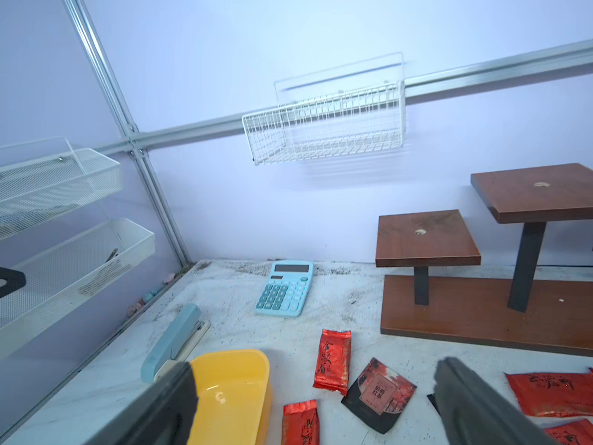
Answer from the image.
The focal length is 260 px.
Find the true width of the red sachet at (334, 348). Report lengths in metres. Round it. roughly 0.05 metres
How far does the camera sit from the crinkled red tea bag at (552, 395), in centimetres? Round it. Estimated at 34 centimetres.
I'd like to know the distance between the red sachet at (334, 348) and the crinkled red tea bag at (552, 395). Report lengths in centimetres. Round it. It comes to 30 centimetres.
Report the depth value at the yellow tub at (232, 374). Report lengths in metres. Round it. I'd say 0.46 metres.
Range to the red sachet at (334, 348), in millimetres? Its depth is about 450 millimetres.
